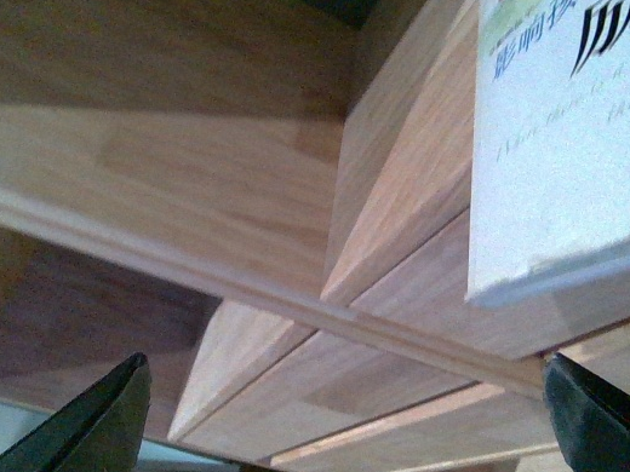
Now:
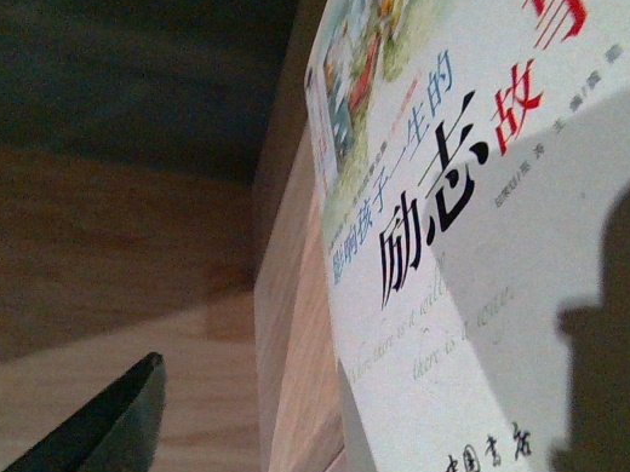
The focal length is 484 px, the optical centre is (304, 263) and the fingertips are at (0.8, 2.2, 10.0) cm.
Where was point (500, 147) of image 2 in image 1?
out of view
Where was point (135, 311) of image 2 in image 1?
[235, 105]
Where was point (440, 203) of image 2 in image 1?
out of view
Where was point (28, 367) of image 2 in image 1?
[136, 121]
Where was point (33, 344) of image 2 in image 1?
[141, 102]
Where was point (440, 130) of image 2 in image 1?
out of view
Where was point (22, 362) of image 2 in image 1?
[131, 115]
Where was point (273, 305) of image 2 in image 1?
[370, 127]
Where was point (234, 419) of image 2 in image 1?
[308, 221]
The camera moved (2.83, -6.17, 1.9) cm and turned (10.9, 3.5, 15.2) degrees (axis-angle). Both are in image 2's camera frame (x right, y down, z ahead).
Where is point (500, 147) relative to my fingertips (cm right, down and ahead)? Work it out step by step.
In image 1: out of view, so can't triangulate
Estimated depth ~ 9.0 cm
Right of the camera = (x - centre x) * depth / focal length = (500 - 304) * 9.0 / 484 = 3.6 cm
Down from the camera = (y - centre y) * depth / focal length = (147 - 263) * 9.0 / 484 = -2.2 cm
From the fingertips = (right, down, depth) - fingertips = (3.6, -2.2, 9.0) - (0.8, 2.2, 10.0) = (2.8, -4.4, -1.0) cm
Would the fingertips close on that exact spot? no
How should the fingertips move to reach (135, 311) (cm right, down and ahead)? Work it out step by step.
In image 1: (235, 105)
Lens distortion: small
Corrected for the turn = (235, 105) rotated by (-10.9, -3.5, -15.2) degrees = (182, 226)
Shift in y = 226 - 311 = -85 px
Pixels from centre = 226 - 263 = -37 px
Depth = (focal length * move down - pixels from centre * move ahead) / shift = (484 * (-6.17) - (-37) * 1.9) / (-85) = (-2986.28 - (-70.3)) / (-85) = -2915.98 / (-85) = 34.3 cm
Right of the camera = (x - centre x) * depth / focal length = (135 - 304) * 34.3 / 484 = -12.0 cm
Down from the camera = (y - centre y) * depth / focal length = (311 - 263) * 34.3 / 484 = 3.4 cm
From the fingertips = (right, down, depth) - fingertips = (-12.0, 3.4, 34.3) - (0.8, 2.2, 10.0) = (-12.8, 1.2, 24.3) cm
Would the fingertips close on that exact spot? no
